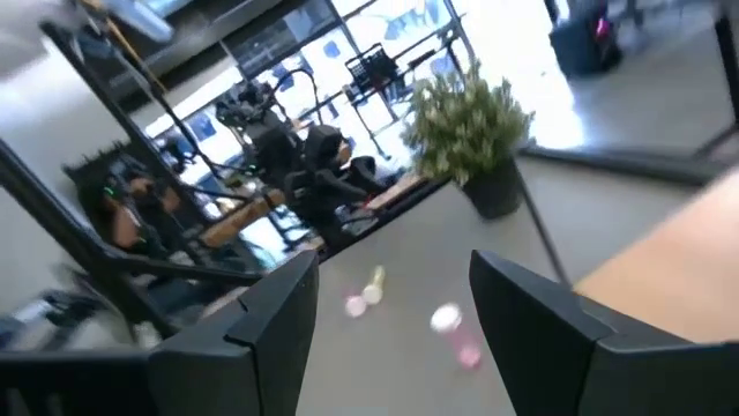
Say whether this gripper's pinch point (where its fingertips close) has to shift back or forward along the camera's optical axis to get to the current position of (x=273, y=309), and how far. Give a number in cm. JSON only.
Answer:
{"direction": "back", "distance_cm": 4.0}

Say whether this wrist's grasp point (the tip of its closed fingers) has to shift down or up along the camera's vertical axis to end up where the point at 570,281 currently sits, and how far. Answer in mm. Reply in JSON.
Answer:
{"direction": "down", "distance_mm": 59}

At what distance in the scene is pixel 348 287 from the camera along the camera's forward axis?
2.073 ft

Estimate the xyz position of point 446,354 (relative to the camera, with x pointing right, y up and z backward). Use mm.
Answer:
(82, -156, -399)

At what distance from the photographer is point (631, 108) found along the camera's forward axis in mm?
2581

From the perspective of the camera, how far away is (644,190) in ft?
1.479

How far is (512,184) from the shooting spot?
1.761 feet

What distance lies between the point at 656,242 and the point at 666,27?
4.241m

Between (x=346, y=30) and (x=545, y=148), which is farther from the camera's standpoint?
(x=346, y=30)

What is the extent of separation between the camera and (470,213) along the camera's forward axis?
0.623 meters

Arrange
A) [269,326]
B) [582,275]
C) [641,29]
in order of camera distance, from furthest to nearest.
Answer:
[641,29]
[582,275]
[269,326]

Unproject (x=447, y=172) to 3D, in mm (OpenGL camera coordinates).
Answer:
(101, 45, -485)

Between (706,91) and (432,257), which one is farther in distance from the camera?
(706,91)

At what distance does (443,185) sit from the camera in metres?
0.777

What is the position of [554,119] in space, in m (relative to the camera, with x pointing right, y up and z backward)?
(1.537, 0.727, -3.092)

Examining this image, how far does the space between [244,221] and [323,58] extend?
8.445ft

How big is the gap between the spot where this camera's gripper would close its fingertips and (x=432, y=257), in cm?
47.3

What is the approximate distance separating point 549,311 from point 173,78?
4.848m

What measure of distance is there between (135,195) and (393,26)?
3.093 m

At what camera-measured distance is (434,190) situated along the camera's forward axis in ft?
2.563

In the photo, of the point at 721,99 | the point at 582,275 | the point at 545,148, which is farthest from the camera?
the point at 721,99

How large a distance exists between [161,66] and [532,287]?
4.922 m

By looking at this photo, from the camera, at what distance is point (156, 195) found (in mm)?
2047

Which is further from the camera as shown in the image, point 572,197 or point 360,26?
point 360,26

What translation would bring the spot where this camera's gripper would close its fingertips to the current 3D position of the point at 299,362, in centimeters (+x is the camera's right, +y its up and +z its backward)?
(-2.6, -1.6, 2.5)

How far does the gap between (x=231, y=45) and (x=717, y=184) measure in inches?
181.82

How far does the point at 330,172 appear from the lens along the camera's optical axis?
0.563 metres
